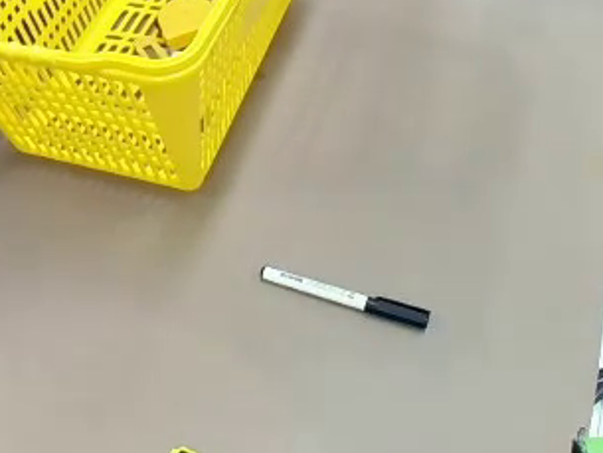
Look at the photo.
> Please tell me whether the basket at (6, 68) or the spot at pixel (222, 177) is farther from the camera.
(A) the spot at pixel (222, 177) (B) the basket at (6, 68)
(A)
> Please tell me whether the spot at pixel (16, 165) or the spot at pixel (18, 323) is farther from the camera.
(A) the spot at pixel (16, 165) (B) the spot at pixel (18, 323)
(A)
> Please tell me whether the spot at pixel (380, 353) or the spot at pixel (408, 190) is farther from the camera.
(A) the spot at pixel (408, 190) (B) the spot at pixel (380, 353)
(A)
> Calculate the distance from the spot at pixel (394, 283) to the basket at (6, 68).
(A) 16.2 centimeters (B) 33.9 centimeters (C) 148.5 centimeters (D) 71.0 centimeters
(B)
